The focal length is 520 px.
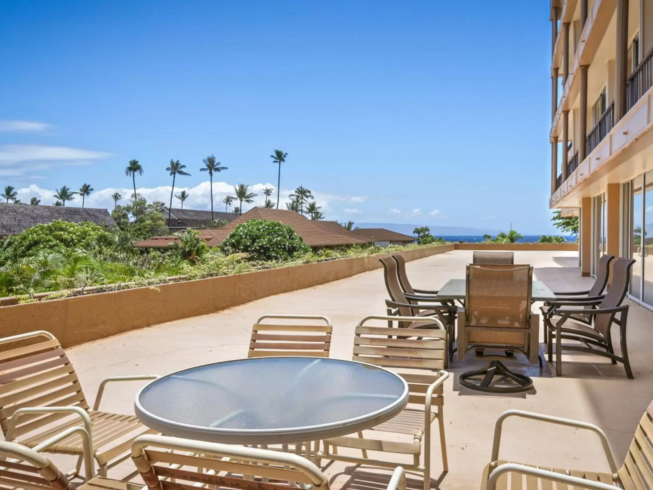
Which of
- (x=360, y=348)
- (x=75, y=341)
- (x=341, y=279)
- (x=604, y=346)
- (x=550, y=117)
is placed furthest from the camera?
(x=550, y=117)

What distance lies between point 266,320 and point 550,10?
2060cm

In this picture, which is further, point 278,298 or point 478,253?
point 278,298

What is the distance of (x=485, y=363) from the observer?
634 cm

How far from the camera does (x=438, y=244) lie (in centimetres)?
3712

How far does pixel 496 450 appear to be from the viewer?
8.15ft

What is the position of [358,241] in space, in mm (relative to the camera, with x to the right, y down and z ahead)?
(3544, -344, 56239)

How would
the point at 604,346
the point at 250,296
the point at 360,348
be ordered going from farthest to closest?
the point at 250,296
the point at 604,346
the point at 360,348

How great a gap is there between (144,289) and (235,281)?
107 inches

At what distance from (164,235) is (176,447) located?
69207 millimetres

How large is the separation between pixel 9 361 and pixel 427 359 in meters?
2.66

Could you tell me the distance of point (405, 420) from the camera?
3.13m

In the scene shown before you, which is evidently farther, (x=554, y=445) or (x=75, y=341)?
(x=75, y=341)

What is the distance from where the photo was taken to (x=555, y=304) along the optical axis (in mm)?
6399

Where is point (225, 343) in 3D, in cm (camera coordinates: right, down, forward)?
(-146, 143, 757)

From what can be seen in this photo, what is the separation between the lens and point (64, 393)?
10.7ft

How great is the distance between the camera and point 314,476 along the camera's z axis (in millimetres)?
1286

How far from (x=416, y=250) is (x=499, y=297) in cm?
2320

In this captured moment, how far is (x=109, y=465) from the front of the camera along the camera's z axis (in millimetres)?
2941

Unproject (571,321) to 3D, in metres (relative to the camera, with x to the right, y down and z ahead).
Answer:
(3.48, 1.08, 7.30)

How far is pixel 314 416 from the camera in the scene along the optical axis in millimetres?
2208

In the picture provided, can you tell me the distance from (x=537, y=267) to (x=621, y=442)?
2016cm
